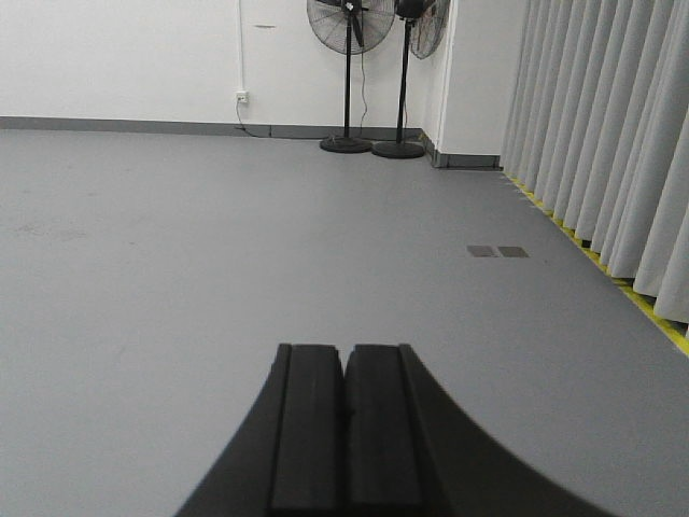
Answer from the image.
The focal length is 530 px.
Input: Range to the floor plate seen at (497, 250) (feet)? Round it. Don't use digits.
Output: Eight feet.
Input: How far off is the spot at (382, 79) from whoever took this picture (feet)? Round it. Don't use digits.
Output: Thirteen feet.
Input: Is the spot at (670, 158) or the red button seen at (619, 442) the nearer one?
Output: Not found.
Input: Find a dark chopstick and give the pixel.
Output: Not in the image.
